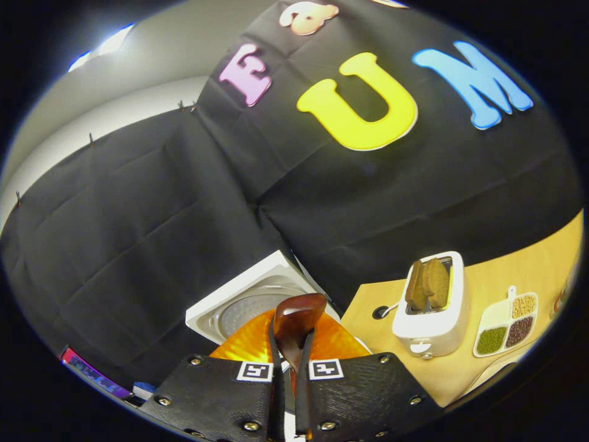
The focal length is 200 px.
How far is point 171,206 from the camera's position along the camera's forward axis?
30.12 inches

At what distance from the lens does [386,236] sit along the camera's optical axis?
599 millimetres

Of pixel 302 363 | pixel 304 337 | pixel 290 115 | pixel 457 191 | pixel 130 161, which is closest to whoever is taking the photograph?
pixel 302 363

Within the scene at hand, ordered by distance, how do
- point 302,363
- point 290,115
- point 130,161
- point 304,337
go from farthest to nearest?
point 130,161 → point 290,115 → point 304,337 → point 302,363

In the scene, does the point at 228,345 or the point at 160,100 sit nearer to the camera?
the point at 228,345

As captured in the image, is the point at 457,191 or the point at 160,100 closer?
the point at 457,191

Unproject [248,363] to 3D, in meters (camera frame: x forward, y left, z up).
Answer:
(0.063, 0.019, -0.069)

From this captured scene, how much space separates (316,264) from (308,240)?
0.12 metres

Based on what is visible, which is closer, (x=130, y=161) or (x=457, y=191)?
(x=457, y=191)

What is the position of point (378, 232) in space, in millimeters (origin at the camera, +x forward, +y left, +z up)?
(606, -275, -41)

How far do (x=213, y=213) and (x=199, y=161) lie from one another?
251 millimetres

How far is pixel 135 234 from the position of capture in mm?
701

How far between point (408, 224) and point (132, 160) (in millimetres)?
1243

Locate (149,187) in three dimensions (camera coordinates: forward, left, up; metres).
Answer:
(0.744, 0.683, 0.183)

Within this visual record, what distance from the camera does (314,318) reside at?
3.65 inches

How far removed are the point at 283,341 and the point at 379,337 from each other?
482 millimetres

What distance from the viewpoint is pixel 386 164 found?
49.6 cm

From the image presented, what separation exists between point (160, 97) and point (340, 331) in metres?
1.23

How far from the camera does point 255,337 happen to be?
3.61 inches

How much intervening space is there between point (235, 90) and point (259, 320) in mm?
846

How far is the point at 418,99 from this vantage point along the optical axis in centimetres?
34.2

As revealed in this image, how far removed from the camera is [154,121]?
690 millimetres

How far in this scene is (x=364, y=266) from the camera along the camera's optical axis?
0.68m
